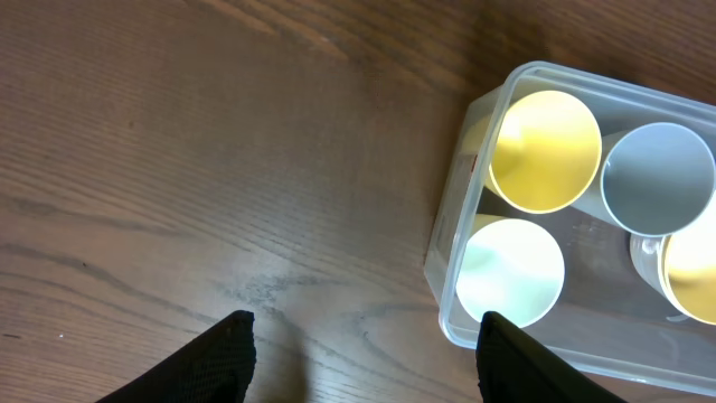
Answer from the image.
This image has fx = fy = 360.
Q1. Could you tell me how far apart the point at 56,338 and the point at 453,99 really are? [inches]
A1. Roughly 16.0 inches in a straight line.

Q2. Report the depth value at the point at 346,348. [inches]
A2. It's about 13.3 inches away.

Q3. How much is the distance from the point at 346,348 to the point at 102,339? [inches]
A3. Around 8.6 inches.

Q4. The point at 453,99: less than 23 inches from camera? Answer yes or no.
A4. Yes

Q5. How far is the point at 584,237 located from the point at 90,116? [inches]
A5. Roughly 17.4 inches in a straight line.

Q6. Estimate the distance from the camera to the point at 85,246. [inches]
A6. Depth: 12.1 inches.

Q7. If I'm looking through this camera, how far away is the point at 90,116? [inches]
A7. It's about 11.5 inches away.

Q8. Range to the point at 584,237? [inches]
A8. The point at 584,237 sits about 13.2 inches away.

